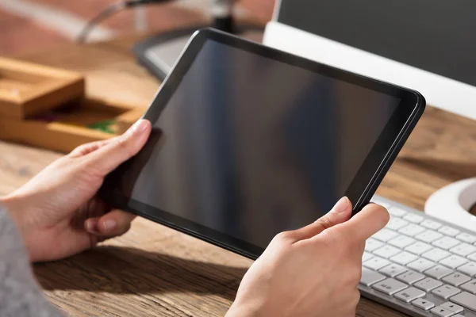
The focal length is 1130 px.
Q1. Which is largest, the keyboard key at pixel (389, 286) or the black tablet at pixel (260, 143)?
A1. The black tablet

Q2. What distance is the keyboard key at pixel (389, 286) from the camera at in metres?
A2. 0.771m

